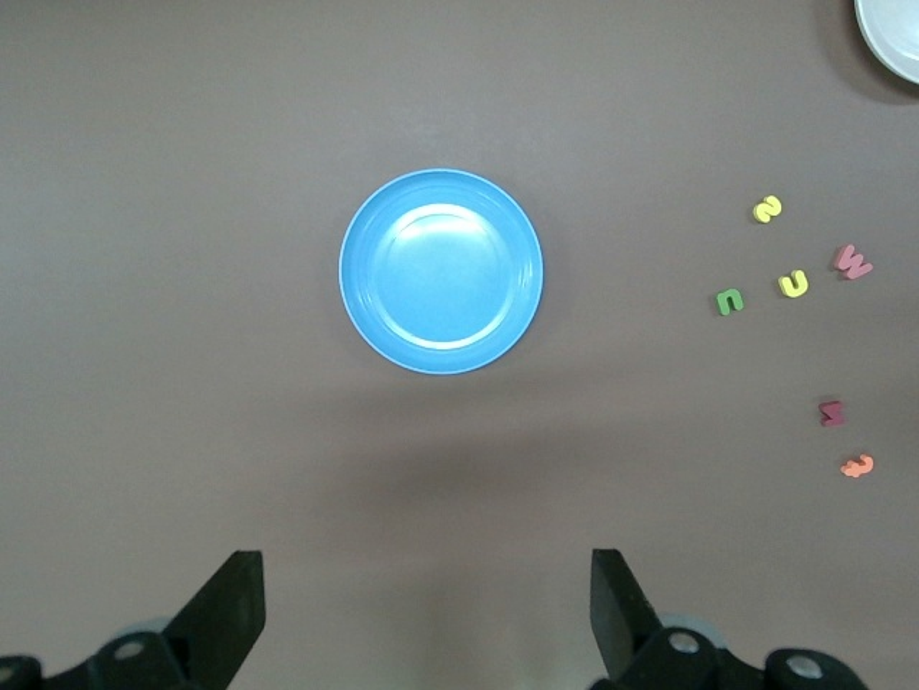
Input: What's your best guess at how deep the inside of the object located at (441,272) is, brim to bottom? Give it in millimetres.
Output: 15 mm
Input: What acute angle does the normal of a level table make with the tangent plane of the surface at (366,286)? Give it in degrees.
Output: 69°
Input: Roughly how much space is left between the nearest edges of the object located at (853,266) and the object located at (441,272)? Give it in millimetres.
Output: 300 mm
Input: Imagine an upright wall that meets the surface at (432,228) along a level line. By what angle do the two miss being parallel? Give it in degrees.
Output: 89°
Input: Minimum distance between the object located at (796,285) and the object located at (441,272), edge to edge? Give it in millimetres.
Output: 245 mm
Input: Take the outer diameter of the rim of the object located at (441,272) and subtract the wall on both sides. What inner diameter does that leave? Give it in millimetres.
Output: 185 mm
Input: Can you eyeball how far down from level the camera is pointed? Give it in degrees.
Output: 81°
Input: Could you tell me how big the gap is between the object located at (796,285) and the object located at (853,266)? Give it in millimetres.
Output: 31 mm
